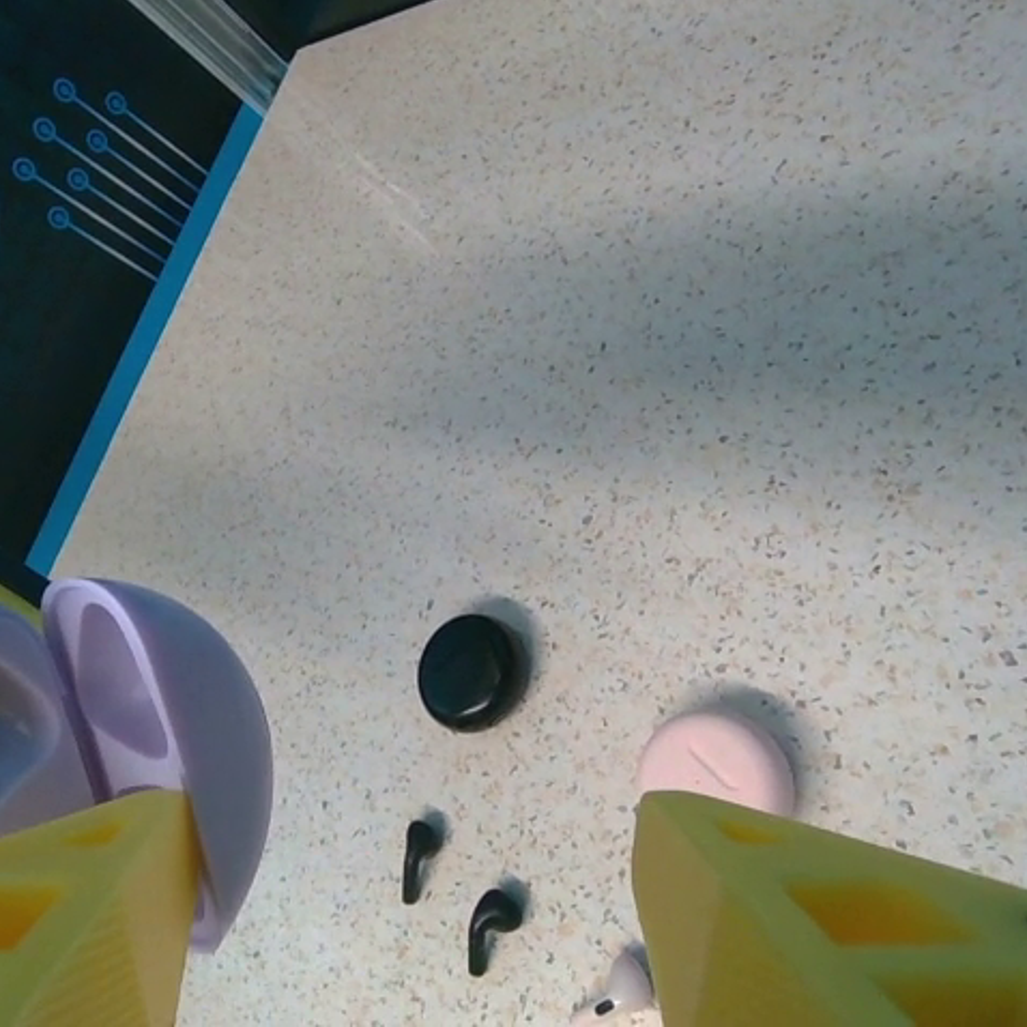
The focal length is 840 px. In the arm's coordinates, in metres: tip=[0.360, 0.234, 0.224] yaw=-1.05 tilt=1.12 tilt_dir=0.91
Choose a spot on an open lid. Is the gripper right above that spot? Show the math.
Open lid: at (175, 729)
Where the gripper would land: (885, 929)
Offset right in the picture ≈ -0.013 m
Offset up in the picture ≈ 0.010 m
Picture right, in the arm's axes = (cos(yaw), sin(yaw)) = (cos(-1.05), sin(-1.05)) = (0.498, -0.867)
Picture up, in the arm's axes = (-sin(yaw), cos(yaw)) = (0.867, 0.498)
Move = offset right * picture right + offset up * picture up = -0.013 * (0.498, -0.867) + 0.010 * (0.867, 0.498) = (0.002, 0.016) m
Goal = tip + move = (0.360, 0.234) + (0.002, 0.016) = (0.362, 0.250) m
Distance to move = sqrt(0.002^2 + 0.016^2) = 0.016 m
Lined up (within 0.02 m)? 0.016 < 0.02, so yes
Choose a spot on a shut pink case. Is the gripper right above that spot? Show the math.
Shut pink case: at (716, 761)
Where the gripper would land: (885, 929)
Offset right in the picture ≈ -0.032 m
Offset up in the picture ≈ 0.049 m
Picture right, in the arm's axes = (cos(yaw), sin(yaw)) = (cos(-1.05), sin(-1.05)) = (0.498, -0.867)
Picture up, in the arm's axes = (-sin(yaw), cos(yaw)) = (0.867, 0.498)
Move = offset right * picture right + offset up * picture up = -0.032 * (0.498, -0.867) + 0.049 * (0.867, 0.498) = (0.027, 0.052) m
Goal = tip + move = (0.360, 0.234) + (0.027, 0.052) = (0.387, 0.286) m
Distance to move = sqrt(0.027^2 + 0.052^2) = 0.059 m
Lined up (within 0.02 m)? 0.059 >= 0.02, so no
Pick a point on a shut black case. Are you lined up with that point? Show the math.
Shut black case: at (469, 673)
Where the gripper would land: (885, 929)
Offset right in the picture ≈ -0.125 m
Offset up in the picture ≈ 0.100 m
Picture right, in the arm's axes = (cos(yaw), sin(yaw)) = (cos(-1.05), sin(-1.05)) = (0.498, -0.867)
Picture up, in the arm's axes = (-sin(yaw), cos(yaw)) = (0.867, 0.498)
Move = offset right * picture right + offset up * picture up = -0.125 * (0.498, -0.867) + 0.100 * (0.867, 0.498) = (0.024, 0.158) m
Goal = tip + move = (0.360, 0.234) + (0.024, 0.158) = (0.384, 0.392) m
Distance to move = sqrt(0.024^2 + 0.158^2) = 0.160 m
Lined up (within 0.02 m)? 0.160 >= 0.02, so no
